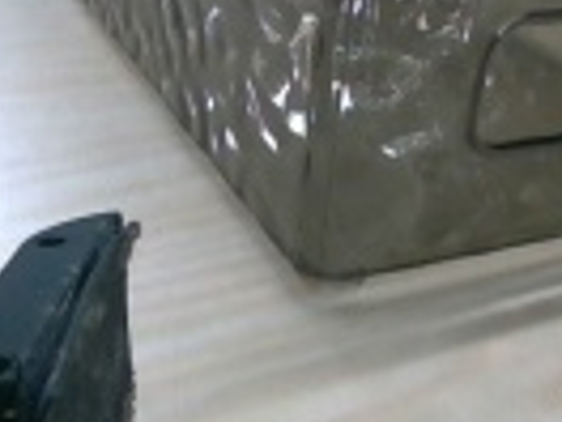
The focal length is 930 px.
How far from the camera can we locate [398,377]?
0.633ft

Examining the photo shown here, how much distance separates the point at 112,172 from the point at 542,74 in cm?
11.6

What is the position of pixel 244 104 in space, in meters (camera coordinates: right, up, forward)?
(-0.009, 0.026, 0.224)

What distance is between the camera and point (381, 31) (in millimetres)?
182

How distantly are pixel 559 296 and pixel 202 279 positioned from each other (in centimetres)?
8.6

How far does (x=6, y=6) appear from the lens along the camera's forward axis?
35.0cm

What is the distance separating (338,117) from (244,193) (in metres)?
0.052

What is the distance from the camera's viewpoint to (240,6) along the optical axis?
0.214m

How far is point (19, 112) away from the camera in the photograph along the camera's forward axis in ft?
0.913

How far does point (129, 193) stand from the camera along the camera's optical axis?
24.5 centimetres

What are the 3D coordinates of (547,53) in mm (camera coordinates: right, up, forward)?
(59, 35, 203)

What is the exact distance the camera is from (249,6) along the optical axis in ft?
0.689

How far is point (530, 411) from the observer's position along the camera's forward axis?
7.40 inches

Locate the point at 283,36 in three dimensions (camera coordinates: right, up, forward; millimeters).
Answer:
(0, 37, 196)

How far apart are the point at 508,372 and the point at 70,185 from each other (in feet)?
0.403

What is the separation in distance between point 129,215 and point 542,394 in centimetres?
10.9

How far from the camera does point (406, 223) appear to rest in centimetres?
21.3
